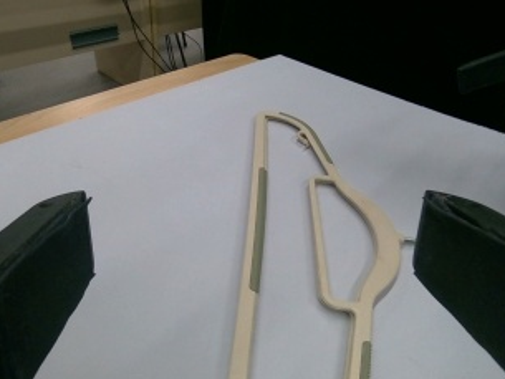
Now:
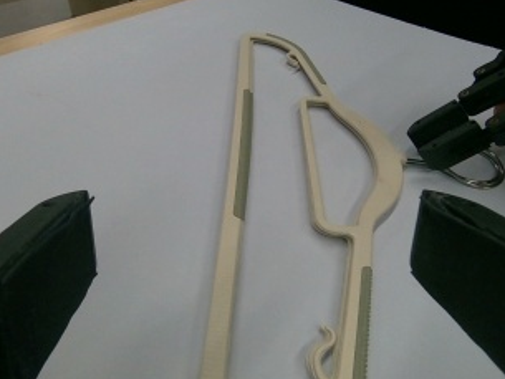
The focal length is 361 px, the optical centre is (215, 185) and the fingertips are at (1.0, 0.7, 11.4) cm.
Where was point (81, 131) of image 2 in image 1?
[114, 203]
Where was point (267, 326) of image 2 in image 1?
out of view
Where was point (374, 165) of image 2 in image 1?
[375, 243]
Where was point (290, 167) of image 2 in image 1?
[300, 243]
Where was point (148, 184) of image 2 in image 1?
[172, 255]
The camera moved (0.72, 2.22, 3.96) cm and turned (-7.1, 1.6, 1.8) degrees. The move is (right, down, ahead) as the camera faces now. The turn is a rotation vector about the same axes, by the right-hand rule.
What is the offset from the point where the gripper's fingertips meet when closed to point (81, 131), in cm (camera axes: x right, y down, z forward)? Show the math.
In image 1: (114, 203)
Lens distortion: small
Corrected for the turn = (114, 203) rotated by (7.1, -1.6, -1.8) degrees = (103, 162)
Disparity in y = 162 - 131 = 31 px
Pixels from centre = 162 - 185 = -23 px
Depth = (focal length * move down - pixels from centre * move ahead) / disparity = (361 * 2.22 - (-23) * 3.96) / 31 = (801.42 - (-91.08)) / 31 = 892.5 / 31 = 28.8 cm
Right of the camera = (x - centre x) * depth / focal length = (81 - 215) * 28.8 / 361 = -10.7 cm
Down from the camera = (y - centre y) * depth / focal length = (131 - 185) * 28.8 / 361 = -4.3 cm
Offset = (right, down, depth) - fingertips = (-10.7, -4.3, 28.8) - (1.0, 0.7, 11.4) = (-11.7, -5.0, 17.4) cm
Between the fingers? no
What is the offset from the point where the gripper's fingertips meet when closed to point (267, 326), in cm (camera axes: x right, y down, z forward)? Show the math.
In image 1: out of view, so can't triangulate
Depth: about 18.4 cm
Right of the camera = (x - centre x) * depth / focal length = (267 - 215) * 18.4 / 361 = 2.7 cm
Down from the camera = (y - centre y) * depth / focal length = (326 - 185) * 18.4 / 361 = 7.2 cm
Offset = (right, down, depth) - fingertips = (2.7, 7.2, 18.4) - (1.0, 0.7, 11.4) = (1.7, 6.5, 7.0) cm
Between the fingers? no
